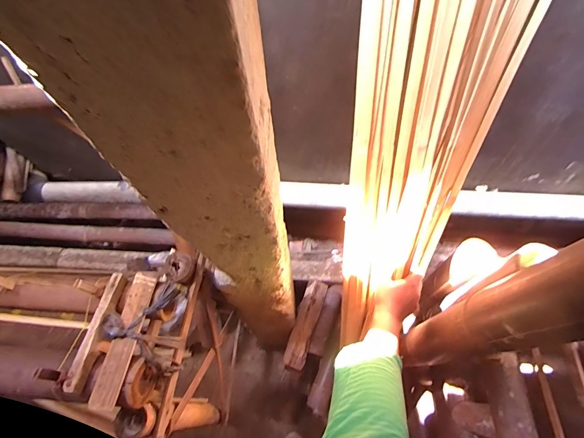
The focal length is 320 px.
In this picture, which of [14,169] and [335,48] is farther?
[14,169]

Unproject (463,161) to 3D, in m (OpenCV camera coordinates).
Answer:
(0.361, -0.120, 0.660)

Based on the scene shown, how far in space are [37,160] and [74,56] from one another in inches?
64.49

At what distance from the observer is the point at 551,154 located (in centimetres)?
121.1

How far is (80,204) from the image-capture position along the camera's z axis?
1349mm

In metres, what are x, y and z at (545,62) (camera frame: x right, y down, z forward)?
(0.713, -0.441, 0.875)

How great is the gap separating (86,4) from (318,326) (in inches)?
41.47

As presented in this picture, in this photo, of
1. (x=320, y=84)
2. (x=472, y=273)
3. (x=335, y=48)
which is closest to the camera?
(x=472, y=273)

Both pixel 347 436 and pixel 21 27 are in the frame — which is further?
pixel 347 436

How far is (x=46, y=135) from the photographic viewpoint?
146.1cm

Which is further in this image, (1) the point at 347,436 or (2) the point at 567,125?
(2) the point at 567,125

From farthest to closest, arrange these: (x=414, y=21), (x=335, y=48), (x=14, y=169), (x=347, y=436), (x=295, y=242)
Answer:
(x=295, y=242)
(x=14, y=169)
(x=335, y=48)
(x=414, y=21)
(x=347, y=436)

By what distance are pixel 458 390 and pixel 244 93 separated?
88.5 cm

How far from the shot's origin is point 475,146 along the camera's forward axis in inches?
25.41

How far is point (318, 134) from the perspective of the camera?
118.1cm

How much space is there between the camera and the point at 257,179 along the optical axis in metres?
0.338

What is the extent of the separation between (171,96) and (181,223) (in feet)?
0.756

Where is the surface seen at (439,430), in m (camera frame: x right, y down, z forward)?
(0.445, 0.637, 0.952)

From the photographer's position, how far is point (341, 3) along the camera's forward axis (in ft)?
2.606

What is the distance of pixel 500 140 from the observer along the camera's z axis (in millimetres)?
1149

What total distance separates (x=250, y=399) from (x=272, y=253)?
1.035 m

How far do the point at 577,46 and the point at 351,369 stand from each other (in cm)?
102.3

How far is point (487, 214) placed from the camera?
1.396 meters
